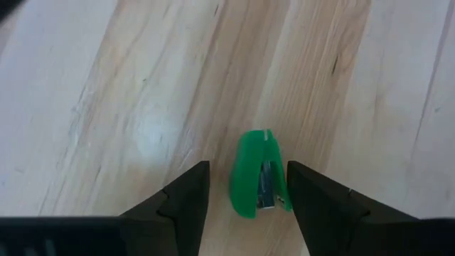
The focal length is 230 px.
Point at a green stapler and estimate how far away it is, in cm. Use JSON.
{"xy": [259, 173], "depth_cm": 10.2}
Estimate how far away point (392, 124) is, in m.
0.124
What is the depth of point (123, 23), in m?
0.120
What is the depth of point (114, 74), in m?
0.117
